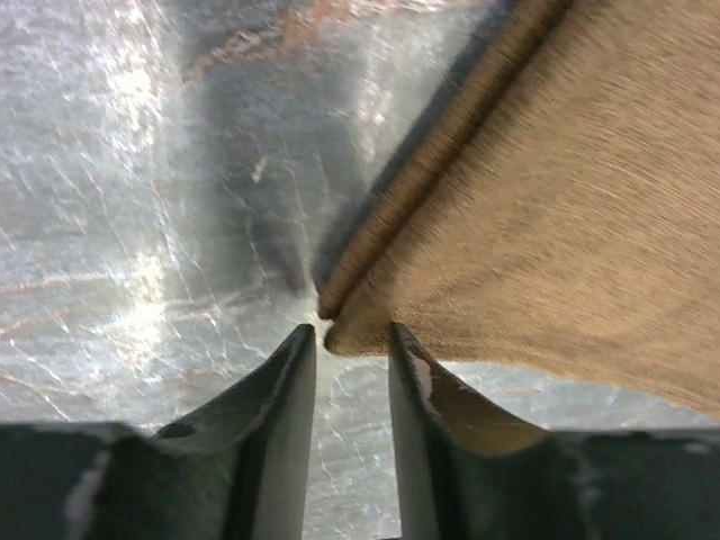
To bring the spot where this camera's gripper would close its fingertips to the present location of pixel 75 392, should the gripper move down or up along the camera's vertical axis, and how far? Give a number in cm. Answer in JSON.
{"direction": "down", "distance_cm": 2.3}

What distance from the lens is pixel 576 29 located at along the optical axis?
0.103 metres

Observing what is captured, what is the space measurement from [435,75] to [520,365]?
0.124 meters

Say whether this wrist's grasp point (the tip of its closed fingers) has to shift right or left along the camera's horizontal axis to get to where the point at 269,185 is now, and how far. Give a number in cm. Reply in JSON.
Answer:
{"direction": "left", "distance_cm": 2.0}

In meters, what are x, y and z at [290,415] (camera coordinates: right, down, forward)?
(-0.013, 0.026, 0.088)

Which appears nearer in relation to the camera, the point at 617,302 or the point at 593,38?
the point at 593,38

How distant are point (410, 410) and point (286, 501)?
2.6cm

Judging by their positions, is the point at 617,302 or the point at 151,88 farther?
the point at 617,302

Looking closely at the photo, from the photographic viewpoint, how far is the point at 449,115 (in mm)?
115

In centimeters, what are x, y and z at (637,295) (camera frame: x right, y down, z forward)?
(10.2, 0.9, 17.8)

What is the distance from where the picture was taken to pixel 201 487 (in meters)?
0.046

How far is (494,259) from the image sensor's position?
14.9cm

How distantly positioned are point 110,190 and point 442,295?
99mm

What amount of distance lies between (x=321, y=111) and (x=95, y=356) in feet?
0.353

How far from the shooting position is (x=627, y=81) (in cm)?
11.4

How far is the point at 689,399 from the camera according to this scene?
25.4 centimetres

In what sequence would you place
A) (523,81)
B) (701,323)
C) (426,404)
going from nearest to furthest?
1. (426,404)
2. (523,81)
3. (701,323)

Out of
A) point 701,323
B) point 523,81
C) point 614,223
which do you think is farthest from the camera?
point 701,323

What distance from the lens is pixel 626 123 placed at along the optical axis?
0.123 m

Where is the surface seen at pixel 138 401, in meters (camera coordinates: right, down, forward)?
(-0.080, 0.047, 0.175)

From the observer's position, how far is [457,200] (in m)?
0.125

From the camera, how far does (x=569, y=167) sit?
12.8 cm

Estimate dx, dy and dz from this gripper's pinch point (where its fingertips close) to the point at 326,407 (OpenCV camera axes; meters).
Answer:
(-0.011, 0.039, 0.054)

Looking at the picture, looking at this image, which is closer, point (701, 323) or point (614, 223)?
point (614, 223)

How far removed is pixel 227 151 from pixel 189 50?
0.023m

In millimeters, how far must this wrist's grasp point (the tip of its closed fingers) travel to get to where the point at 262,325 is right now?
30
